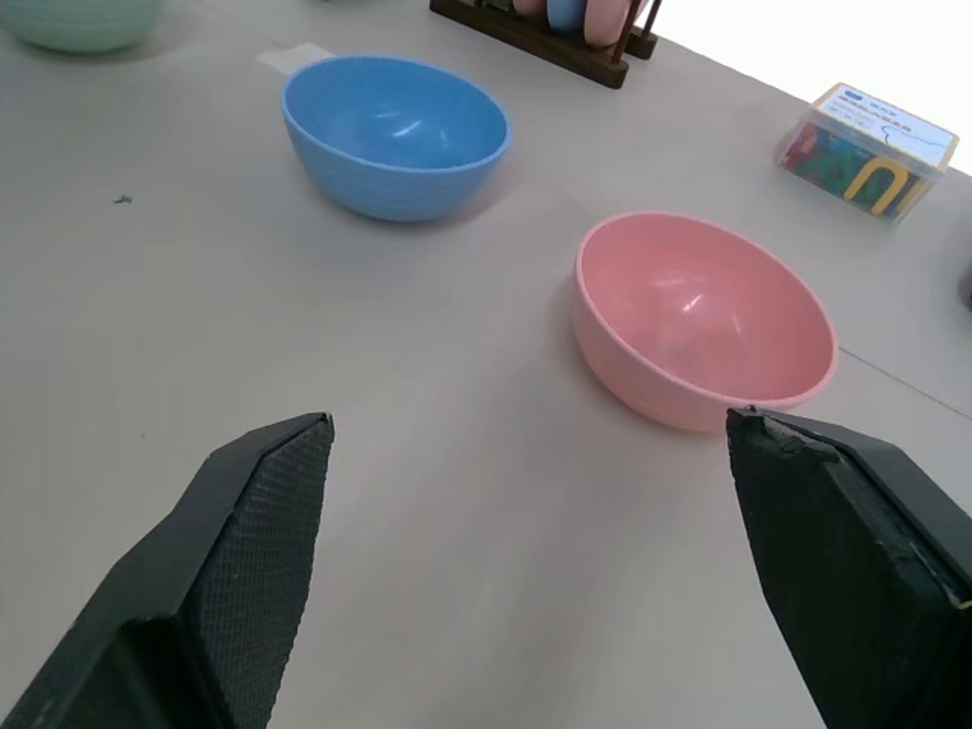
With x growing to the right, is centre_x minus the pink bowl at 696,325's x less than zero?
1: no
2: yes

2

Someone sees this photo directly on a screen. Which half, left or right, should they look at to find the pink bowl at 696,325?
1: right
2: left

1

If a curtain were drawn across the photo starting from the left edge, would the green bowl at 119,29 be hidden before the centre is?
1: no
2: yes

2

